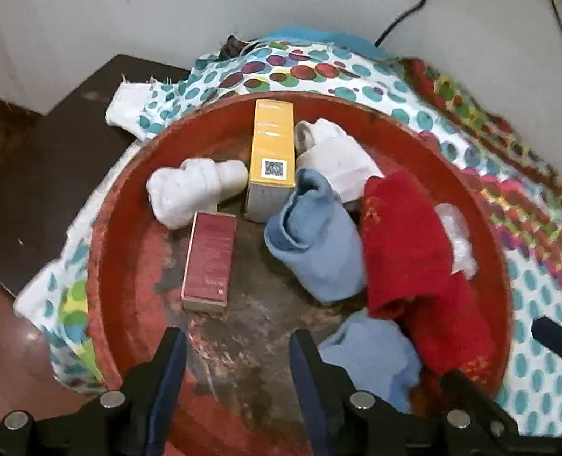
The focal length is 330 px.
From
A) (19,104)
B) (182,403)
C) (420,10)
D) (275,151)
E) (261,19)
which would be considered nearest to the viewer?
(182,403)

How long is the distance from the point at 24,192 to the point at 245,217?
0.38 metres

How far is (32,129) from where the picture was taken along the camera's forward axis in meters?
0.44

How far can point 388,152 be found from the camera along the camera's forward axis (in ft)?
1.02

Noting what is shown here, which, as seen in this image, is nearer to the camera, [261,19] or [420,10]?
[420,10]

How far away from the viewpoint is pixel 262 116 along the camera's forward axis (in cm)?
24.2

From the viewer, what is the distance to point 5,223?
1.150ft

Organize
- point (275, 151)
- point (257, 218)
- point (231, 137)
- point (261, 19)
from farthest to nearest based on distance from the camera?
point (261, 19), point (231, 137), point (257, 218), point (275, 151)

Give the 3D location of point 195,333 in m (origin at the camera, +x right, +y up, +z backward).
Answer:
(-0.055, -0.070, -0.205)

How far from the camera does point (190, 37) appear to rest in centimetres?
50.2

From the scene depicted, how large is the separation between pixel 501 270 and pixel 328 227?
0.550ft

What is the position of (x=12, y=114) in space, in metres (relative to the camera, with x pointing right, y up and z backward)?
(-1.059, 0.492, -0.950)

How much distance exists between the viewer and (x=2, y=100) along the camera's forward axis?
93.6 centimetres

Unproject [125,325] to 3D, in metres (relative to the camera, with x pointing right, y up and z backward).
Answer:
(-0.102, -0.064, -0.194)

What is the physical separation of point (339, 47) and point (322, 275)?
1.002ft

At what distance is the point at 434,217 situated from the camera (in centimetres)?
20.5

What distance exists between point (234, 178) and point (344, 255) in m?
0.10

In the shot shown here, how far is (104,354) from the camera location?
0.15 metres

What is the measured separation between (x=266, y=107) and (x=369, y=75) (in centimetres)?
17.7

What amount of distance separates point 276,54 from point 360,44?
117 millimetres

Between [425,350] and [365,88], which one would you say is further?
[365,88]

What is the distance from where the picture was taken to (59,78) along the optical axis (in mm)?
710
